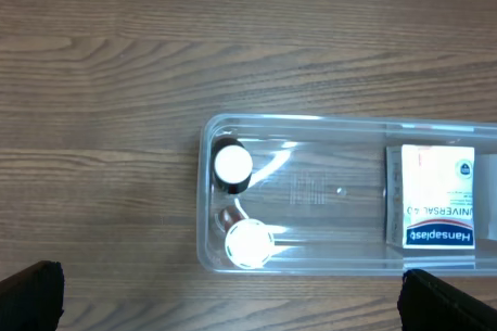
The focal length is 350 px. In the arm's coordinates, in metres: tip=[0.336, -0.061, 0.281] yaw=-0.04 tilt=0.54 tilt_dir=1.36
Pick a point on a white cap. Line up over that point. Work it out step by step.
White cap: at (249, 242)
Going straight down, the gripper lands at: (202, 209)
Offset right in the picture ≈ 0.029 m
Offset up in the picture ≈ -0.013 m
Picture right, in the arm's axes = (cos(yaw), sin(yaw)) = (cos(-0.04), sin(-0.04)) = (0.999, -0.040)
Picture up, in the arm's axes = (-sin(yaw), cos(yaw)) = (0.040, 0.999)
Move = offset right · picture right + offset up · picture up = 0.029 · (0.999, -0.040) + (-0.013) · (0.040, 0.999) = (0.028, -0.014) m
New position = tip + move = (0.336, -0.061) + (0.028, -0.014) = (0.364, -0.075) m
Length of the move = √(0.028² + (-0.014)²) = 0.031 m
Already lined up (within 0.02 m)? 0.031 ≥ 0.02, so no
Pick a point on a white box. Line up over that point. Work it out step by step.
White box: at (430, 223)
Going straight down, the gripper lands at: (202, 209)
Offset right in the picture ≈ 0.229 m
Offset up in the picture ≈ -0.011 m
Picture right, in the arm's axes = (cos(yaw), sin(yaw)) = (cos(-0.04), sin(-0.04)) = (0.999, -0.040)
Picture up, in the arm's axes = (-sin(yaw), cos(yaw)) = (0.040, 0.999)
Move = offset right · picture right + offset up · picture up = 0.229 · (0.999, -0.040) + (-0.011) · (0.040, 0.999) = (0.228, -0.020) m
New position = tip + move = (0.336, -0.061) + (0.228, -0.020) = (0.564, -0.081) m
Length of the move = √(0.228² + (-0.020)²) = 0.229 m
Already lined up (within 0.02 m)? 0.229 ≥ 0.02, so no
